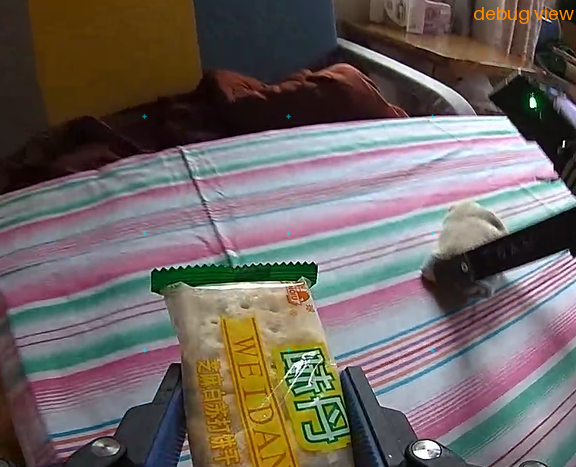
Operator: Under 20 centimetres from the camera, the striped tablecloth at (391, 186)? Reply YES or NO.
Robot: NO
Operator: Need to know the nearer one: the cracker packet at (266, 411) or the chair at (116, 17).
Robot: the cracker packet
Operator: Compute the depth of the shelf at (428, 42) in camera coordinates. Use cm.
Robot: about 97.5 centimetres
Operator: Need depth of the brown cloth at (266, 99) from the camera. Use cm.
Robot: about 57.0 centimetres
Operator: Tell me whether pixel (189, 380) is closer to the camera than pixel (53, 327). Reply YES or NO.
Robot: YES
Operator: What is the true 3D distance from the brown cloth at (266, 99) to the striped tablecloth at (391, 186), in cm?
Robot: about 29.4 centimetres
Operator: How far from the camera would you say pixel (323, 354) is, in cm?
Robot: about 11.3 centimetres
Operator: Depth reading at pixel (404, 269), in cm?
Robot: about 27.3 centimetres
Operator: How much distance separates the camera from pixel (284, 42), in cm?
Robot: about 86.2 centimetres
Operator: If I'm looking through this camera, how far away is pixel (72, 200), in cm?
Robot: about 33.3 centimetres
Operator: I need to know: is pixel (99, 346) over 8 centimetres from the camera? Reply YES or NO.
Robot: YES
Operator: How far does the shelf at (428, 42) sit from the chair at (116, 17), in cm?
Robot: about 82.9 centimetres
